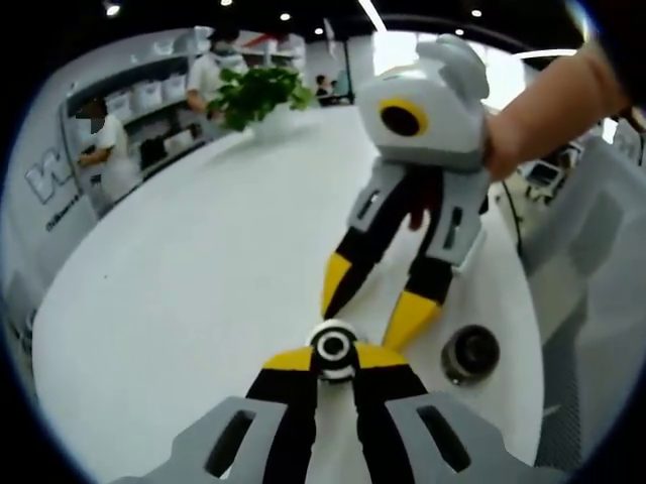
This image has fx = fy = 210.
1. Which has more distance from the camera: point (431, 362) or point (288, 319)?
point (288, 319)
2. Let me know the depth of point (507, 294). [cm]
approximately 14.7cm
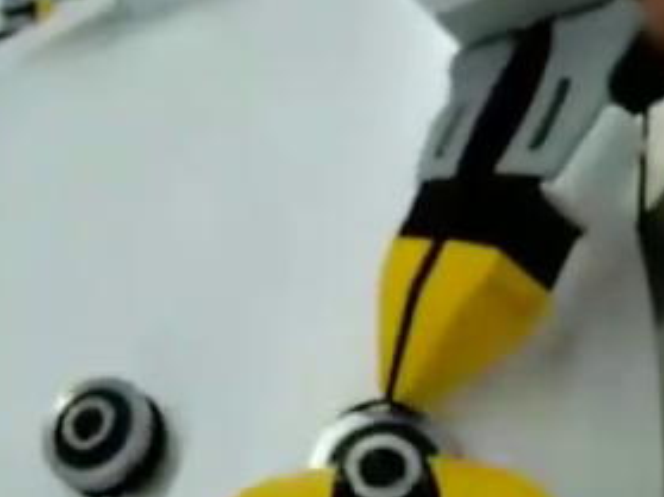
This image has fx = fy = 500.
3. Which has more distance from the camera: point (103, 374) or point (182, 79)?
point (182, 79)
4. Let me know the depth of point (553, 448). [cm]
approximately 13.9cm
